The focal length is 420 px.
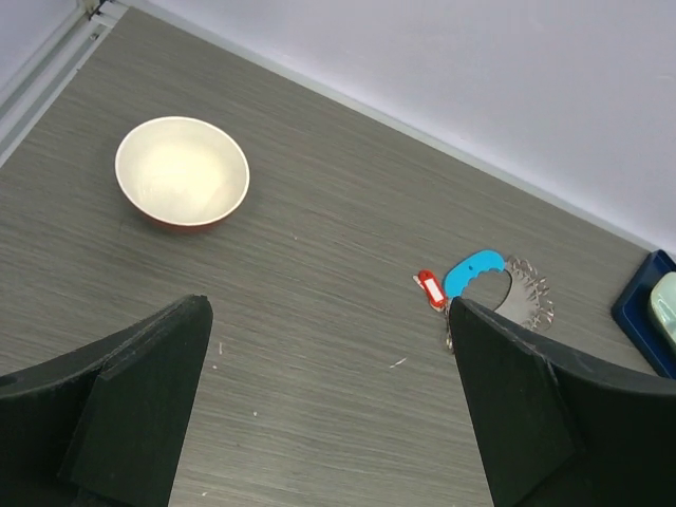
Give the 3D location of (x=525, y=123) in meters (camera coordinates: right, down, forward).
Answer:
(0.263, -0.187, 0.580)

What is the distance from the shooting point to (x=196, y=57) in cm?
51.3

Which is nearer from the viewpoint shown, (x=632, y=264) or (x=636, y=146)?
(x=636, y=146)

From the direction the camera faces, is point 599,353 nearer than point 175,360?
No

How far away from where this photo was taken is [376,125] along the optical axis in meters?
0.582

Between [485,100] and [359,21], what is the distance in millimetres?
199

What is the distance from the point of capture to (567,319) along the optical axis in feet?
1.858

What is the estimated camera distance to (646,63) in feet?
1.578

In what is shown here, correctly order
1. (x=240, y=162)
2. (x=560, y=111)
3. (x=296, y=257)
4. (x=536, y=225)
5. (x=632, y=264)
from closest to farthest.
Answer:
(x=240, y=162), (x=296, y=257), (x=560, y=111), (x=536, y=225), (x=632, y=264)

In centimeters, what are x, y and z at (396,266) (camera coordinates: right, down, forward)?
(6.8, 1.3, 49.4)

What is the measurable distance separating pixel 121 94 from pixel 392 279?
0.366m

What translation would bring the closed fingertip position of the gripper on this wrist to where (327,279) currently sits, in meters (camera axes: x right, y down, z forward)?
(-0.009, 0.008, 0.304)

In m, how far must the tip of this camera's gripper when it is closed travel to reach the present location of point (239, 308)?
0.274

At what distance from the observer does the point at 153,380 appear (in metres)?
0.103

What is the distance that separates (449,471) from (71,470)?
0.419 meters

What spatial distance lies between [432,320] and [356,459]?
0.176 metres

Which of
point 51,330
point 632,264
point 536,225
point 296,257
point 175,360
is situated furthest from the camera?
point 632,264

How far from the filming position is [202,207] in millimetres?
400

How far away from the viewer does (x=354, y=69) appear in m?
0.562

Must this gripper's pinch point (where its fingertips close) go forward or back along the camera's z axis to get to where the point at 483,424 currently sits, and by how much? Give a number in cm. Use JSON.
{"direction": "back", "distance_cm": 3.0}

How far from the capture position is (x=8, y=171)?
0.376m

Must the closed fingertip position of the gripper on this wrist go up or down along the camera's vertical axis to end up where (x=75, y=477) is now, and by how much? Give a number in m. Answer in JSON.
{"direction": "down", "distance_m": 0.021}

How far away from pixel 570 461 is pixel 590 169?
67.0 centimetres

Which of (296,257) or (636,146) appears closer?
(296,257)

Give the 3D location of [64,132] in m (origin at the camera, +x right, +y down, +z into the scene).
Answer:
(-0.274, -0.123, 0.411)

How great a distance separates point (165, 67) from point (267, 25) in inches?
5.60

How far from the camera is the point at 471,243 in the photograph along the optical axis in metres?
0.556
